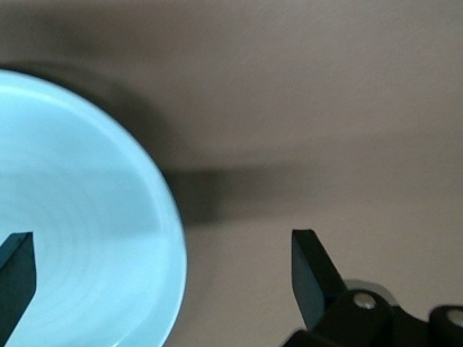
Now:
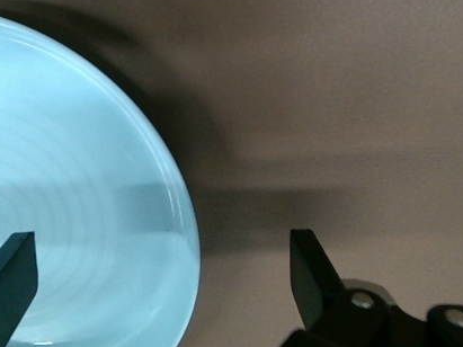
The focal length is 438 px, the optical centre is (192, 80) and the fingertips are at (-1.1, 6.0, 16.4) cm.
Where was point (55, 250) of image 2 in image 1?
[51, 247]
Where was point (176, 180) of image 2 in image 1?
[158, 184]
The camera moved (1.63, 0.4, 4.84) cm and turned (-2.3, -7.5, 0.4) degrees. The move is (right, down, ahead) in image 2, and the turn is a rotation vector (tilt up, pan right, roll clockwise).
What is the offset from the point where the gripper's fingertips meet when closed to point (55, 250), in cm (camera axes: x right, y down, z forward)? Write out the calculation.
Match in image 1: (51, 247)
Lens distortion: small
Corrected for the turn = (51, 247) rotated by (2.3, 7.5, -0.4) degrees = (115, 223)
Disparity in x = 115 − 55 = 60 px
Pixels from centre = 115 − 192 = -77 px
Depth = (focal length × move right − pixels from centre × move ahead) / disparity = (438 × 1.63 − (-77) × 4.84) / 60 = (713.94 − (-372.68)) / 60 = 1086.62 / 60 = 18.1 cm
Right of the camera = (x − centre x) × depth / focal length = (55 − 192) × 18.1 / 438 = -5.7 cm
Down from the camera = (y − centre y) × depth / focal length = (250 − 80) × 18.1 / 438 = 7.0 cm
From the fingertips = (right, down, depth) − fingertips = (-5.7, 7.0, 18.1) − (-1.1, 6.0, 16.4) = (-4.6, 1.0, 1.7) cm
Between the fingers? no
